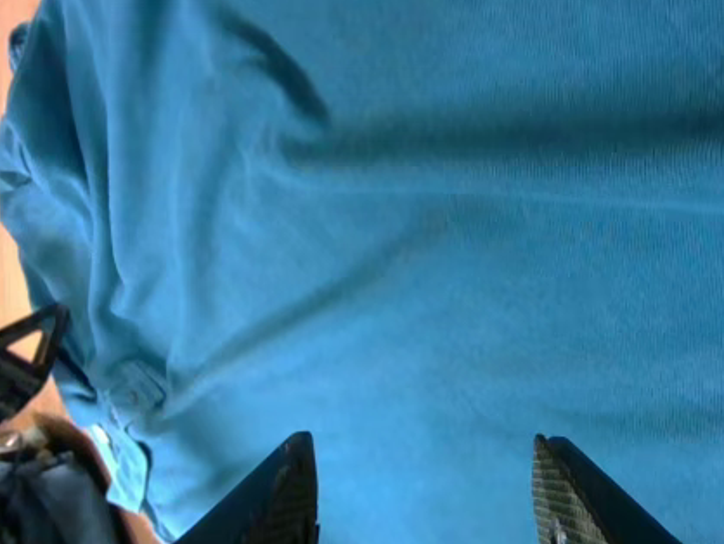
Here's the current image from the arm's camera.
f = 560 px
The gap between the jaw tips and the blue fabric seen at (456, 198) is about 6 inches.
